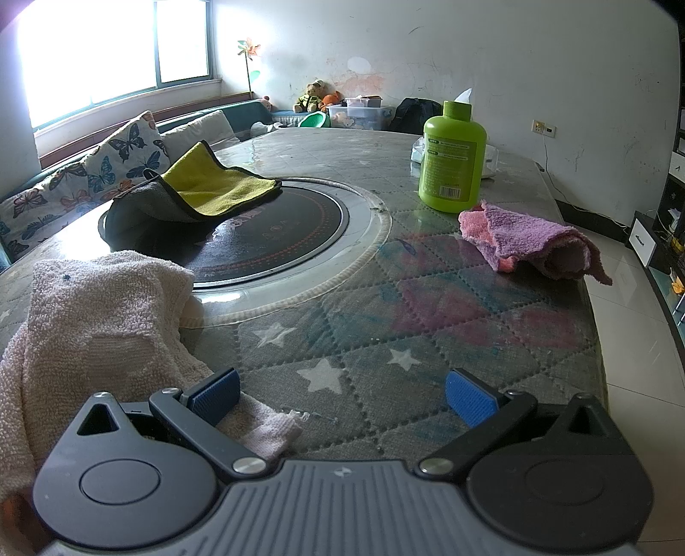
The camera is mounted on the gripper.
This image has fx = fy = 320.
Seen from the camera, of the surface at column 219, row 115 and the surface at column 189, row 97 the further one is the surface at column 189, row 97.
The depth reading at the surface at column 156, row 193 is 0.29 metres.
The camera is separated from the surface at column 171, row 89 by 2.11 metres.
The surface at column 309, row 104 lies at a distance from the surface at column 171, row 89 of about 1.34 metres.
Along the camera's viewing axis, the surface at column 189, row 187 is 0.40 metres out.
